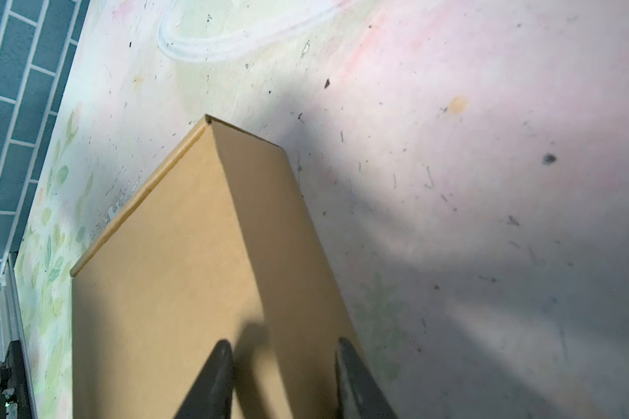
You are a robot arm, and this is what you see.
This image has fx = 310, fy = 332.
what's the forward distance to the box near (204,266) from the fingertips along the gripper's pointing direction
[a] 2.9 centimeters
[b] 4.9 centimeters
[a] 2.9 centimeters

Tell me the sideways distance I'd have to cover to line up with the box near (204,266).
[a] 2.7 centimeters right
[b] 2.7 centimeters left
[b] 2.7 centimeters left

